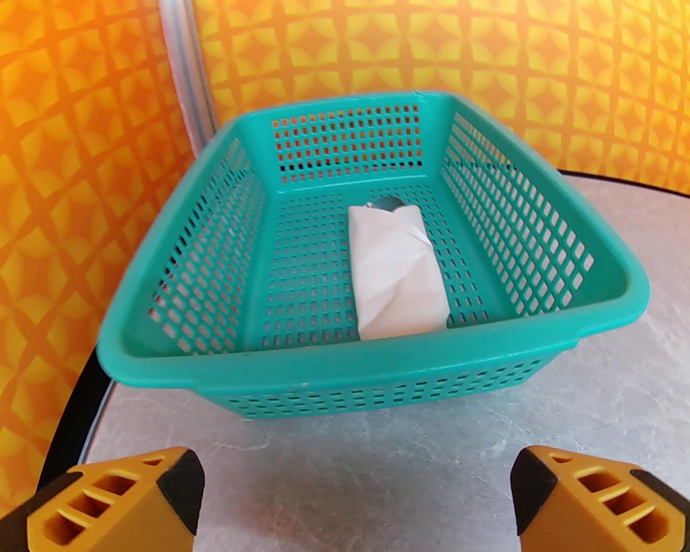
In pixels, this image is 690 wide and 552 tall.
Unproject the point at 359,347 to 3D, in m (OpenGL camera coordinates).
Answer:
(0.005, -0.020, -0.121)

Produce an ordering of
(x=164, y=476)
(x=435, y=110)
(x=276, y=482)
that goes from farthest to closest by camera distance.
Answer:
(x=435, y=110) → (x=276, y=482) → (x=164, y=476)

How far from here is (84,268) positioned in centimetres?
27.8

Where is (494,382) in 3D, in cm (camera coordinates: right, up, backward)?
(8.4, -5.4, -18.8)

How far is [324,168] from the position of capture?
40.4 centimetres

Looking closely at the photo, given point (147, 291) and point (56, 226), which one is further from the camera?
point (56, 226)

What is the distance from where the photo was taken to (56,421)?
8.67 inches

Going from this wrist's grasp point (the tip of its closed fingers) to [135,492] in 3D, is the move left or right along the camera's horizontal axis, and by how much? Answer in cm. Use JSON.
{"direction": "left", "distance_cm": 4.1}

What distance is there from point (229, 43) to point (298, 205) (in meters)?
0.25

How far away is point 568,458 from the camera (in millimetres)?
74

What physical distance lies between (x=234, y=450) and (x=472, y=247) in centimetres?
25.0

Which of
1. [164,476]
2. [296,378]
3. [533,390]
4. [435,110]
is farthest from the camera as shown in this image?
[435,110]

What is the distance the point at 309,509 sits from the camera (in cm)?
17.0

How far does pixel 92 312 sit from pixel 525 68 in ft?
1.88

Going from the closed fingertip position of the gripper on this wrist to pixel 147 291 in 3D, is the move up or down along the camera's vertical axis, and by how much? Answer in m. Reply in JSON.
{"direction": "up", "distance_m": 0.044}

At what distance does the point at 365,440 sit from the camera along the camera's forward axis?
0.20 m

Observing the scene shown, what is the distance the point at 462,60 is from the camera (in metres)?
0.36

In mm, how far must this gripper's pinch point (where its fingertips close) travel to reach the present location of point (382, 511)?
108

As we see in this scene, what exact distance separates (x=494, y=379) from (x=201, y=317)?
17.8 cm

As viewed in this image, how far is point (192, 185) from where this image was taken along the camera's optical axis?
24.0 cm

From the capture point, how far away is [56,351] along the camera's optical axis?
0.24 m

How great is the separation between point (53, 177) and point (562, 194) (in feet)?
1.29

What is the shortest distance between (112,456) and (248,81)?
1.495 feet

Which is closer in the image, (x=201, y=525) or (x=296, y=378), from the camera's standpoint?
(x=296, y=378)

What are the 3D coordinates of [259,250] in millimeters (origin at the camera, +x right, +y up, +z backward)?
(-80, 35, -332)

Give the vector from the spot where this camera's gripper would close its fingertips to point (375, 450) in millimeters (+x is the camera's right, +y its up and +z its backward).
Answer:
(23, -48, -102)

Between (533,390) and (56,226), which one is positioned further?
(56,226)
